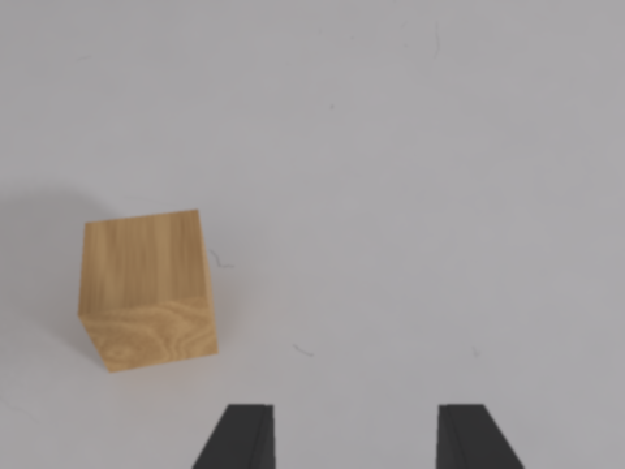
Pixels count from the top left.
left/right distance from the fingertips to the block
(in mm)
left: 56 mm
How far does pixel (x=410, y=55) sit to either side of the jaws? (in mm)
right: 35 mm
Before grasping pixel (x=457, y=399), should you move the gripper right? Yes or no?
yes
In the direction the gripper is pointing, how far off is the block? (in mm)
61 mm
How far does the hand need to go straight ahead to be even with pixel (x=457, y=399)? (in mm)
74 mm
